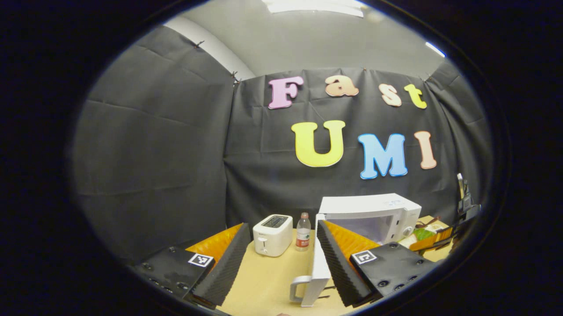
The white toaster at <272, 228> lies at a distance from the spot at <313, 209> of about 14.8 inches.
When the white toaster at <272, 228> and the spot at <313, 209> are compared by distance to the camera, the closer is the white toaster at <272, 228>.
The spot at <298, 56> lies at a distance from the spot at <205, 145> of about 90.9 inches.
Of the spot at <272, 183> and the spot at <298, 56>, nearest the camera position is the spot at <272, 183>.
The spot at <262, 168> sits 35.7 inches from the camera.
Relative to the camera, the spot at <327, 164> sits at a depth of 32.2 inches.
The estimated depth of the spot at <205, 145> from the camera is 31.0 inches.
